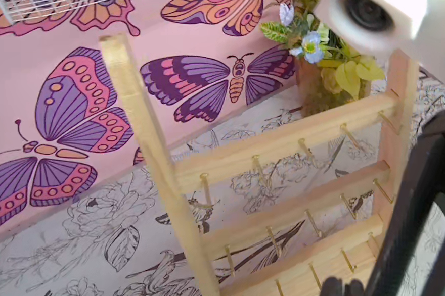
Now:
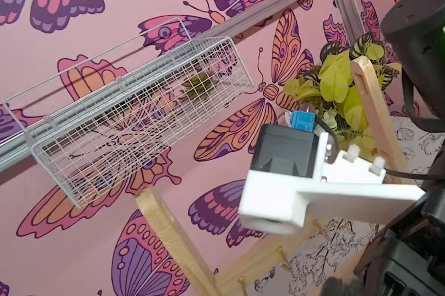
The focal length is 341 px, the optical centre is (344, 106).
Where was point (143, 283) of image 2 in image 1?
[72, 127]
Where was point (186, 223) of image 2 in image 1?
[135, 80]
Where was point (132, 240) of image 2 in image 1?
[68, 79]
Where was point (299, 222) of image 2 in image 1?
moved
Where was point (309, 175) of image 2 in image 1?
moved
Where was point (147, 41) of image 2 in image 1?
out of view
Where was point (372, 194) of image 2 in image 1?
moved
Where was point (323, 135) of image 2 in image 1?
moved
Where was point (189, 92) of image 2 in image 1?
out of view
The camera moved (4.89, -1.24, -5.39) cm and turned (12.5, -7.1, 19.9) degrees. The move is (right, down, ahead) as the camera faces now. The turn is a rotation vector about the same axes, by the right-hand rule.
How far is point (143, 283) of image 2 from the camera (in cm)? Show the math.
Same point in image 1: (72, 127)
Lens distortion: small, but non-square pixels can throw off triangulation
Depth by eye ≈ 60.0 cm
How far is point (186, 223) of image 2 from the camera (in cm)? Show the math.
Same point in image 1: (135, 80)
Lens distortion: small, but non-square pixels can throw off triangulation
Depth by eye ≈ 65.2 cm
